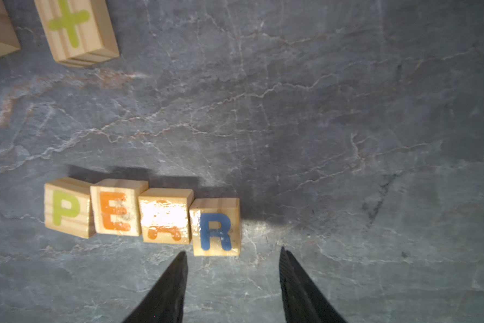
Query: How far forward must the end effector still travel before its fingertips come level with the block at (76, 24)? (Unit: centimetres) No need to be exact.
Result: Looks like 5 centimetres.
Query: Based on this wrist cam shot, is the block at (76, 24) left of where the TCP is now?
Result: Yes
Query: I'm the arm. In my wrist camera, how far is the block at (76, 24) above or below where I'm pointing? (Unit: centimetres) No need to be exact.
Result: Just 10 centimetres up.
